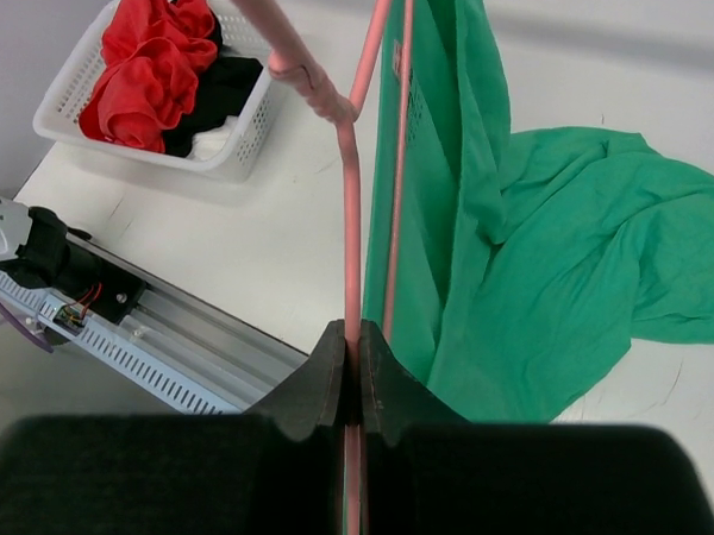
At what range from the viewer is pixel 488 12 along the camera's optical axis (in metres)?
0.678

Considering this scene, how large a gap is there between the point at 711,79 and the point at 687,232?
0.238 meters

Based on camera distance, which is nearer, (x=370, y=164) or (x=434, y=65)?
(x=434, y=65)

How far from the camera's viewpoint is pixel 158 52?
0.585 meters

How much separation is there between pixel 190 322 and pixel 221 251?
0.104 metres

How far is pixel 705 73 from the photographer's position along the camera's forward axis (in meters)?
0.564

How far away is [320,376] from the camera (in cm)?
9.5

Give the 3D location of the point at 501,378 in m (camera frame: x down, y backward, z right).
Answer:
(0.113, -0.467, 0.146)

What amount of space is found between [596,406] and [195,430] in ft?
1.681

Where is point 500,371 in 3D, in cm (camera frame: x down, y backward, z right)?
(10.6, -47.0, 14.6)

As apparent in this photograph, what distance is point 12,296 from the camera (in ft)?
2.262

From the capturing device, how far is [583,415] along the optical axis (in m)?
0.460

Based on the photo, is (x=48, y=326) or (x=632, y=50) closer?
(x=632, y=50)

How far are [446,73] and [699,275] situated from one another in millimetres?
356

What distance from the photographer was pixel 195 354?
58.2 centimetres

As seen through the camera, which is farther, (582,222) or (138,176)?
(138,176)

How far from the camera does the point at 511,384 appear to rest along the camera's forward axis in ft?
1.529

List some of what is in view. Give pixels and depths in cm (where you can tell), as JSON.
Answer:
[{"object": "white table", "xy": [236, 255], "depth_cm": 62.5}, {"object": "thin pink wire hanger", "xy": [351, 221]}, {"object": "white plastic basket", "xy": [231, 149], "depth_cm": 56.8}]
